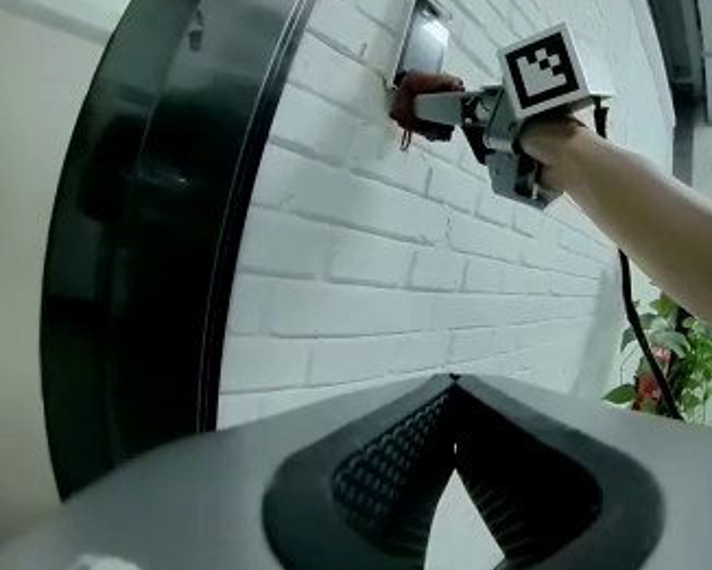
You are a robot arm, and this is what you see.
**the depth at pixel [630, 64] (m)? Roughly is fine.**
It's roughly 0.99 m from the lens.

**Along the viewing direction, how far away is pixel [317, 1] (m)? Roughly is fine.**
Close to 0.29 m.

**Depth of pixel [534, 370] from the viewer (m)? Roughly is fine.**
I'd say 0.79 m.

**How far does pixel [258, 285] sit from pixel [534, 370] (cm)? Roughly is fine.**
Somewhere around 75 cm.

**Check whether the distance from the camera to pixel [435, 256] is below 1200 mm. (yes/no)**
yes

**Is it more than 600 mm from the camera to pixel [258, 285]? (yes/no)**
no

